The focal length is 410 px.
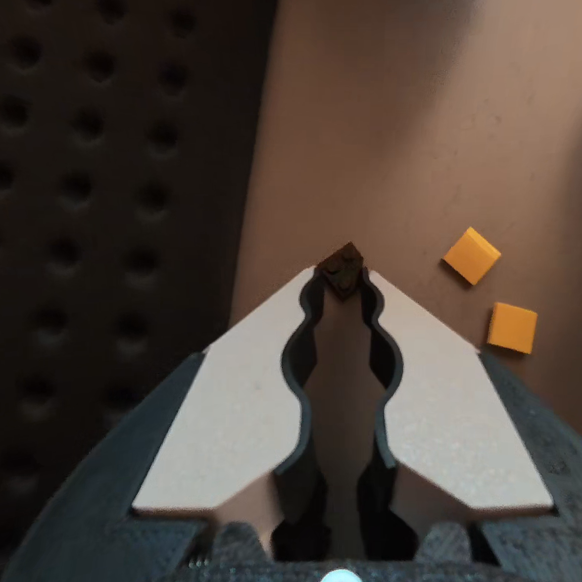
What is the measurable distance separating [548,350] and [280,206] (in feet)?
0.386

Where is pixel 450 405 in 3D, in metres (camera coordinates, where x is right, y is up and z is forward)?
(0.032, -0.023, 0.076)

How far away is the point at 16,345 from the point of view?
136 millimetres

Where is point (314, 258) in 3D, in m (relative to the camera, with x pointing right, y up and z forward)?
(0.011, 0.011, 0.156)

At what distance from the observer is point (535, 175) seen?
0.157 meters

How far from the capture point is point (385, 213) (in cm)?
15.8

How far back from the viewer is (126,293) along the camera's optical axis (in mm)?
138

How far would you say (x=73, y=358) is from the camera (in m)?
0.134

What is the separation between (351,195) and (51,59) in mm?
109

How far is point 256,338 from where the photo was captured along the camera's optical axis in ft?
0.332

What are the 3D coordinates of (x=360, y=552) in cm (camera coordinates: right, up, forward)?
(2.6, -9.2, 13.5)

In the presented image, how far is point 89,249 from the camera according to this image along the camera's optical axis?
141mm

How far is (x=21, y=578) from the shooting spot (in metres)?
0.059

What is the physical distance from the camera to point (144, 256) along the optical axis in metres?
0.140

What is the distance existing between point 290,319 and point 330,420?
0.186 ft
